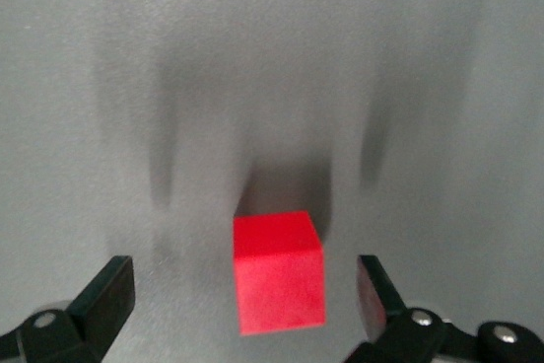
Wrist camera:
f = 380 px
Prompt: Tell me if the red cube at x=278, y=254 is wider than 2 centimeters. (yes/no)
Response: Yes

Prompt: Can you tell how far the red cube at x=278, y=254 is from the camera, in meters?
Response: 0.147 meters

